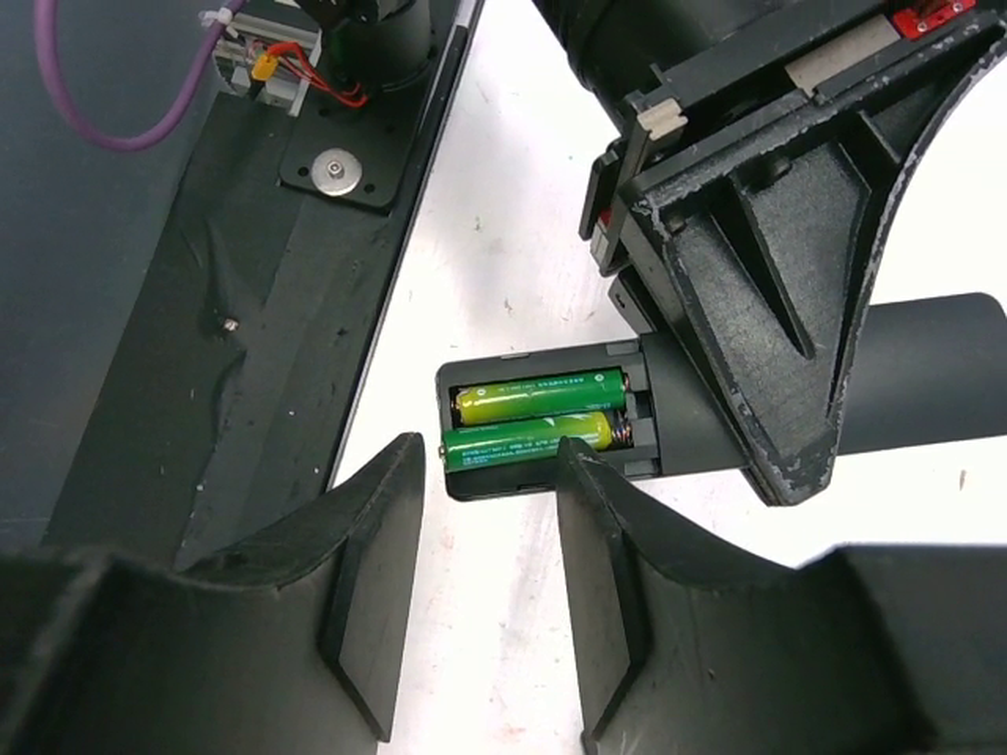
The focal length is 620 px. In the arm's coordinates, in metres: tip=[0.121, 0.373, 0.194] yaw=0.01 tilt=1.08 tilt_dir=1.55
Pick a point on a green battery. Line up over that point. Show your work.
Green battery: at (586, 392)
Spot straight below the gripper: (486, 456)
Offset right in the picture ≈ 0.025 m
Offset up in the picture ≈ 0.016 m
Picture right, in the arm's axes = (cos(yaw), sin(yaw)) = (cos(0.01), sin(0.01)) = (1.000, 0.010)
Picture up, in the arm's axes = (-sin(yaw), cos(yaw)) = (-0.010, 1.000)
Move = offset right × picture right + offset up × picture up = 0.025 × (1.000, 0.010) + 0.016 × (-0.010, 1.000) = (0.025, 0.016) m
Goal = tip + move = (0.121, 0.373) + (0.025, 0.016) = (0.146, 0.389) m
Length of the move = √(0.025² + 0.016²) = 0.030 m
Lined up before the move (within 0.02 m)? 0.030 ≥ 0.02, so no
